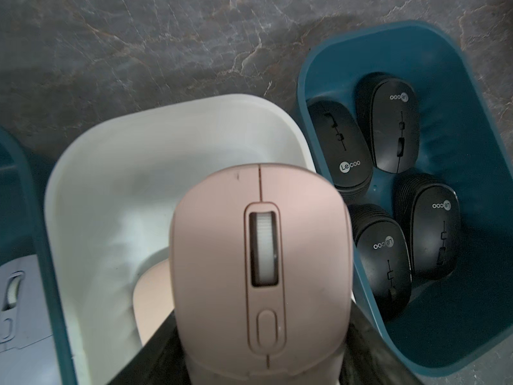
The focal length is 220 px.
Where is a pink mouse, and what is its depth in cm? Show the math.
Pixel: (260, 260)
Edges: (171, 274), (351, 274)
Size in the image = 351 − 171 = 180 px
True size ≈ 5.1 cm
Depth = focal length × true size / size in the image = 220 × 5.1 / 180 = 6.2 cm
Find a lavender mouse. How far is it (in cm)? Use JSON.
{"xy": [10, 316], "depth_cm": 13.4}
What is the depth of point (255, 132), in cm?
17.3
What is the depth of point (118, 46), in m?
0.203
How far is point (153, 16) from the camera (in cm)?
21.3
